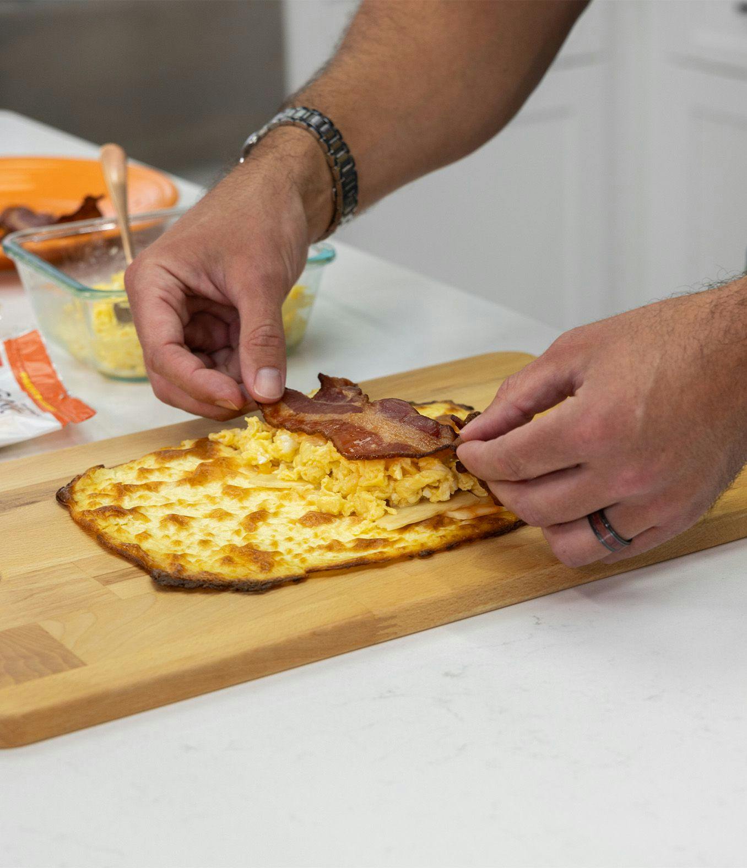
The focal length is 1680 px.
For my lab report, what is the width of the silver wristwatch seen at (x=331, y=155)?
To grasp the silver wristwatch seen at (x=331, y=155), the gripper must open about 63 mm.
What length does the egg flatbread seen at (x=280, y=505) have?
The overall length of the egg flatbread seen at (x=280, y=505) works out to 208 mm.
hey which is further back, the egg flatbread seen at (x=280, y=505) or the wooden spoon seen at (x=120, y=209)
Of the egg flatbread seen at (x=280, y=505) and the wooden spoon seen at (x=120, y=209), the camera is farther from the wooden spoon.
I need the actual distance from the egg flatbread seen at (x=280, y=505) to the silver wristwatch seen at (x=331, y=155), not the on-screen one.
The segment joining the egg flatbread seen at (x=280, y=505) and the silver wristwatch seen at (x=331, y=155) has a length of 273 mm.
